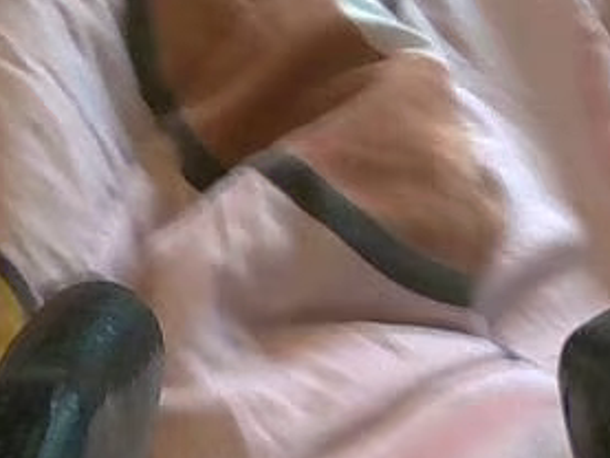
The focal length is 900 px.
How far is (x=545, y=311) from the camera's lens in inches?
11.14

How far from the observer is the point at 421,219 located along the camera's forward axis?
24.2cm

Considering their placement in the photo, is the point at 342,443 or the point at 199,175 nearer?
the point at 342,443

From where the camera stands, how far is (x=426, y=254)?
0.241 metres

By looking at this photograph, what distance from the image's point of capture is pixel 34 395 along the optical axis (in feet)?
0.241

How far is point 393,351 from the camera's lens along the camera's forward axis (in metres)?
0.212

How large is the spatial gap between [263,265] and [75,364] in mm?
142

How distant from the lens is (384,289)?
231 millimetres

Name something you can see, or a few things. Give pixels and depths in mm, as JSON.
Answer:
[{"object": "blanket", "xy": [335, 168], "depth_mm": 238}]

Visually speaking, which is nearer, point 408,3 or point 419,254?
point 419,254

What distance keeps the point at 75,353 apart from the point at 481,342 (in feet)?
0.519

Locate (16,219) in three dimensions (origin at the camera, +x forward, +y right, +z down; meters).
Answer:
(0.223, -0.072, -0.002)

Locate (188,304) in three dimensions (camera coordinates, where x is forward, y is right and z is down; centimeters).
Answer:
(21.1, -2.8, 1.8)

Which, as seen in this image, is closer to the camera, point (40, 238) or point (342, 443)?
point (342, 443)

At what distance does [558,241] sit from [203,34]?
0.447 feet

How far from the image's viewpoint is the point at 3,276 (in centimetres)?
21.6

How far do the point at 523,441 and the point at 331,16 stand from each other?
136 mm

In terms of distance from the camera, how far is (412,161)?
0.245m
